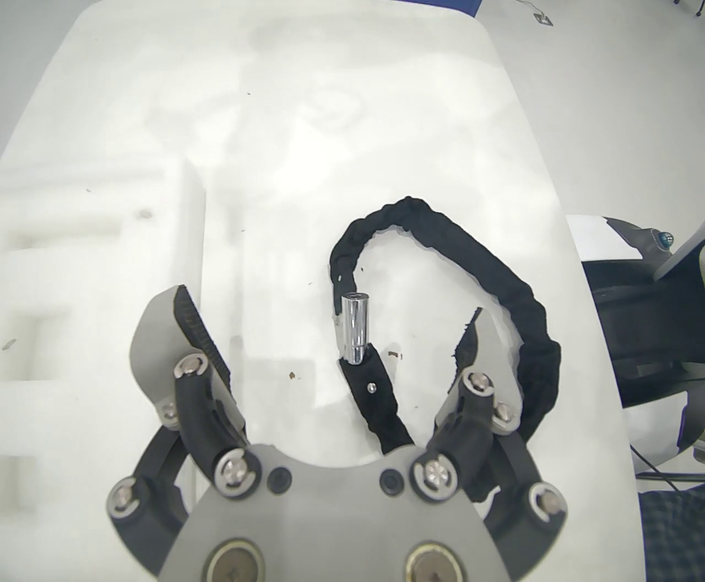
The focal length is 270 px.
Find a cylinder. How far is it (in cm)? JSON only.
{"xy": [353, 316], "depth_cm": 17.9}
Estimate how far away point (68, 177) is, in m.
0.193
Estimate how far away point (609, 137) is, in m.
1.331
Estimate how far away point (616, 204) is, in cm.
120.0
